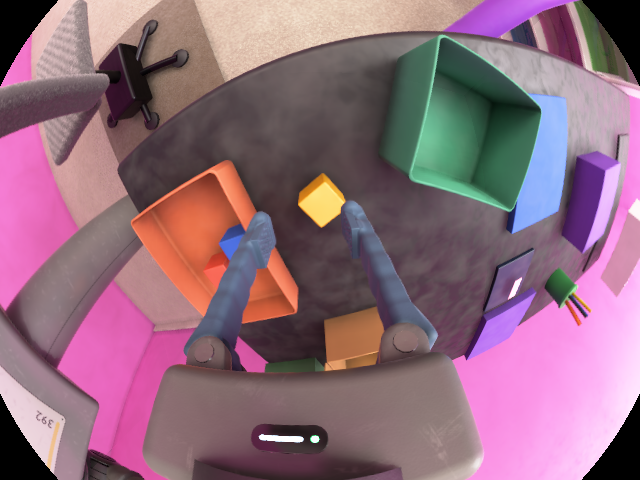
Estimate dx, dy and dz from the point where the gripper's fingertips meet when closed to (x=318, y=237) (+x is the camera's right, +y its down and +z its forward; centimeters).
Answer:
(0.9, 0.9, 10.9)

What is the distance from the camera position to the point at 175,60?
57.6 centimetres

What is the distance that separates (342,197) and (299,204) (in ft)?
0.163

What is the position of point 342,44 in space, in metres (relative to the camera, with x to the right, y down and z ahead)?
(0.024, -0.207, 0.159)

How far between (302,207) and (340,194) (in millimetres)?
47

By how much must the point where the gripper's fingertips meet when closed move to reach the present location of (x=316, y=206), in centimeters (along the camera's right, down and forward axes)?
(0.7, -2.2, 4.4)

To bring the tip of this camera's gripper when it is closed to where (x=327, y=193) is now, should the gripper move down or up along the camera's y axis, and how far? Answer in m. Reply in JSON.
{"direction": "up", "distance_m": 0.034}

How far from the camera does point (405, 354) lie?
2.40 inches

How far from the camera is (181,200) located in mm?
242

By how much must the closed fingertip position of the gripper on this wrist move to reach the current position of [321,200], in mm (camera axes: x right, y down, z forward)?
(12, -28, 41)

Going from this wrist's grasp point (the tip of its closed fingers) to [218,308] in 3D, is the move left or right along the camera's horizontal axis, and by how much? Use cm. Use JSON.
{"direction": "left", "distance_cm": 3.8}

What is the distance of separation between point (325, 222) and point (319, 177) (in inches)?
2.02

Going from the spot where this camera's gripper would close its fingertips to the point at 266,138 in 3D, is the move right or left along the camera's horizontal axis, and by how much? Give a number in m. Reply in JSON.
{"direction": "left", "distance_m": 0.048}

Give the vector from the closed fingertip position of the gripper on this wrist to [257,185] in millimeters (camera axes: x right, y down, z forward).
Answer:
(-64, -52, 67)

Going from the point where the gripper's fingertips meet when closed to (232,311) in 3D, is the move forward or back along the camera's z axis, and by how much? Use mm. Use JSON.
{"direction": "back", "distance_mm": 78}

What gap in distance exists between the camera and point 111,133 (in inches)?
28.48

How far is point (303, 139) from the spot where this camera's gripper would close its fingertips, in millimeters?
106

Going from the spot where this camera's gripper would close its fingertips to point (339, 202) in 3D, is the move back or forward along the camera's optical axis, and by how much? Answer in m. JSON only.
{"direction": "forward", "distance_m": 0.043}

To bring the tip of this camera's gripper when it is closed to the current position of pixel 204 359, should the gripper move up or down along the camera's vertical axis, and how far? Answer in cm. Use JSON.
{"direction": "down", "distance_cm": 5.8}

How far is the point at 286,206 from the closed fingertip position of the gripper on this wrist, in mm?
94
